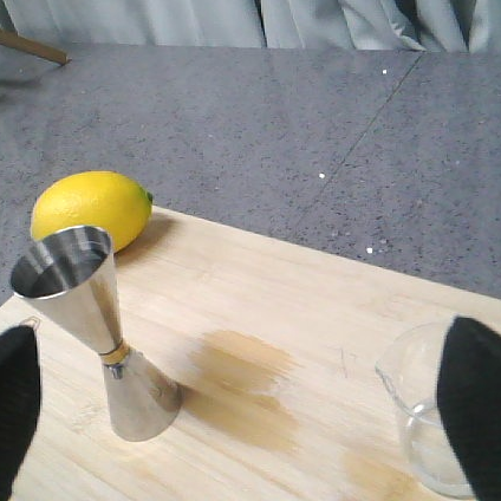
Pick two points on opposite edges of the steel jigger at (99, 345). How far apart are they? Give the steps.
Physical span ~ 12.1 cm
Endpoints: (49, 235), (142, 439)
Span in pixels = sqrt((142 - 49)**2 + (439 - 235)**2) = 224 px
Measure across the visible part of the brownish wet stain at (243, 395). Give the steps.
Physical span ~ 6.0 cm
Endpoints: (233, 437), (258, 338)
Span in pixels = sqrt((258 - 233)**2 + (437 - 338)**2) = 102 px
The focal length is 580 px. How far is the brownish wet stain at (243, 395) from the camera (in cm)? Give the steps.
Depth = focal length * physical span / span in pixels = 580 * 6.0 / 102 = 34.1 cm
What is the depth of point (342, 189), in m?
0.47
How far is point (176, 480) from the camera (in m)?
0.29
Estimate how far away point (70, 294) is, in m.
0.25
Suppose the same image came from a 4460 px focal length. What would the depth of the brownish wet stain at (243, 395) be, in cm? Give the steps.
Depth = focal length * physical span / span in pixels = 4460 * 6.0 / 102 = 262.4 cm
